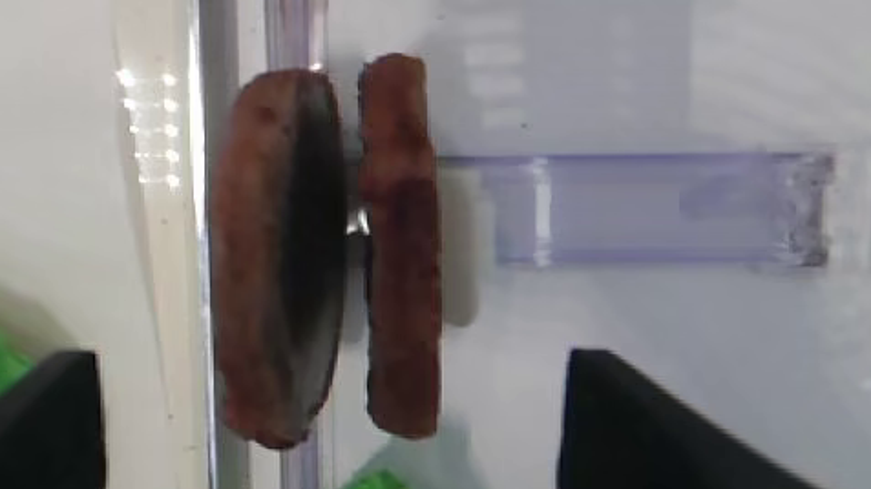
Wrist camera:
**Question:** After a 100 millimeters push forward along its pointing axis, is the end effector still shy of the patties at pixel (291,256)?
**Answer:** nope

